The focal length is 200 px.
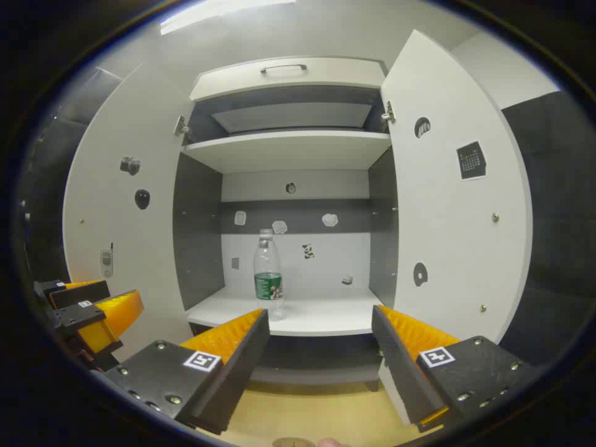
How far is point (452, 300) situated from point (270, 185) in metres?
0.576

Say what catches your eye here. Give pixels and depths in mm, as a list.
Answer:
- bottle [267, 270]: 439 mm
- shelf [304, 316]: 396 mm

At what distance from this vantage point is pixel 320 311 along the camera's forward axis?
420 millimetres

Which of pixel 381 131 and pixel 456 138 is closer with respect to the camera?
pixel 456 138

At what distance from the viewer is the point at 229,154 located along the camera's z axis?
46.1 cm

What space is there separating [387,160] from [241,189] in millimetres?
449

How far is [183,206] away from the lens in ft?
1.377

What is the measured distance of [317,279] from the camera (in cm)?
57.6

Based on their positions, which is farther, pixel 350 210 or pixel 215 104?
pixel 350 210

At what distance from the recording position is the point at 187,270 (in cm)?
41.8

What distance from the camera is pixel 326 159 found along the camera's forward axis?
0.520 m

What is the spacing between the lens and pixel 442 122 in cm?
16.9

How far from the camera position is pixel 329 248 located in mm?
581

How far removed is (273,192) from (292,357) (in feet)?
1.908

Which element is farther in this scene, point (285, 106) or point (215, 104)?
point (285, 106)

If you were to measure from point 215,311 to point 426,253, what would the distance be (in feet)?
1.504

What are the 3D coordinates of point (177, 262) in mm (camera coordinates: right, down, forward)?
(-274, 96, 382)

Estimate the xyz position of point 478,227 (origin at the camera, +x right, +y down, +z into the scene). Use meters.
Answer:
(0.177, 0.003, 0.135)
